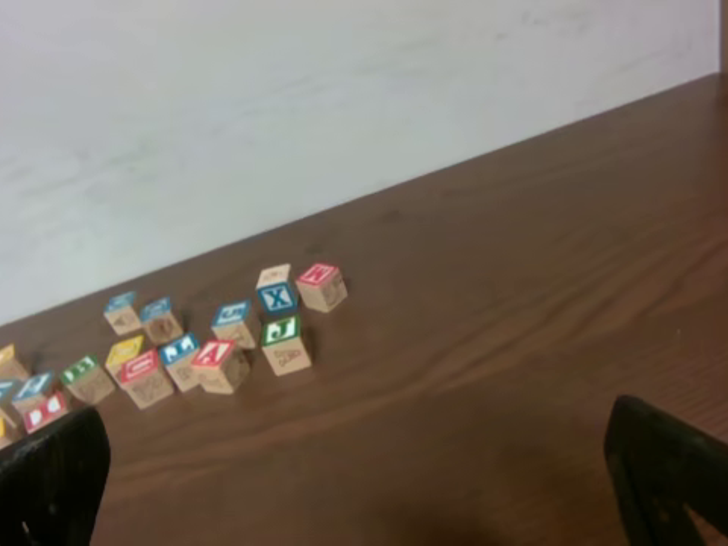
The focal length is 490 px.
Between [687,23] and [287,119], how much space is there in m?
0.502

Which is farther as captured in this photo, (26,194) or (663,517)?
(26,194)

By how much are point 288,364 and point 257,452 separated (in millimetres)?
74

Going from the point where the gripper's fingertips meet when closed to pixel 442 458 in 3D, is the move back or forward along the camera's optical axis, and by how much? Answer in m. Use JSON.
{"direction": "forward", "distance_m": 0.186}

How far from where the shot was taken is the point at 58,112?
1.691 feet

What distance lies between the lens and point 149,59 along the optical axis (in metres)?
0.510

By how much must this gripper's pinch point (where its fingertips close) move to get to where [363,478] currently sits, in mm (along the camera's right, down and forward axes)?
(3, 84, 189)

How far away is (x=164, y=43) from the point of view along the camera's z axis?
0.505 metres

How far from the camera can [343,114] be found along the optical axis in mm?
577

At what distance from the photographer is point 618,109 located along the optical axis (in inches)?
24.99

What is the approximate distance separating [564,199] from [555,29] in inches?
9.28

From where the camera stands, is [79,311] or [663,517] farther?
[79,311]

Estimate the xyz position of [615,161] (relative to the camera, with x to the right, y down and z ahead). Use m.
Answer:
(0.262, -0.117, 0.520)

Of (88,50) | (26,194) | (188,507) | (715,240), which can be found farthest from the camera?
(26,194)

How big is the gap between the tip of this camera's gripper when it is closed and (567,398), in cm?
23.6

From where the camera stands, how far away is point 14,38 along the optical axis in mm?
476

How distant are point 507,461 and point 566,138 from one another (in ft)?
1.507

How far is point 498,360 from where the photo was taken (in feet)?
1.093

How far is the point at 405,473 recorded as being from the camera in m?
0.280

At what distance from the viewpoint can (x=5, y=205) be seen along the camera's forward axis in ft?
1.801

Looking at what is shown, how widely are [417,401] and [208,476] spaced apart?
0.475 feet

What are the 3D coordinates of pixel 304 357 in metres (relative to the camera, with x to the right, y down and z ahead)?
(-0.046, 0.064, 0.374)

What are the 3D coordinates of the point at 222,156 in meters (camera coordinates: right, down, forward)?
(-0.167, -0.137, 0.573)

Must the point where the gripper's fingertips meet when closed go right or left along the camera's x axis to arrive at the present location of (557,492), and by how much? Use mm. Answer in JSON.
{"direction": "right", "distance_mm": 100}

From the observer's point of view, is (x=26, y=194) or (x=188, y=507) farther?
(x=26, y=194)

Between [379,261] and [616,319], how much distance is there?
21.9cm

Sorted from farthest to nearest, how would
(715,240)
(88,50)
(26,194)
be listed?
(26,194)
(88,50)
(715,240)
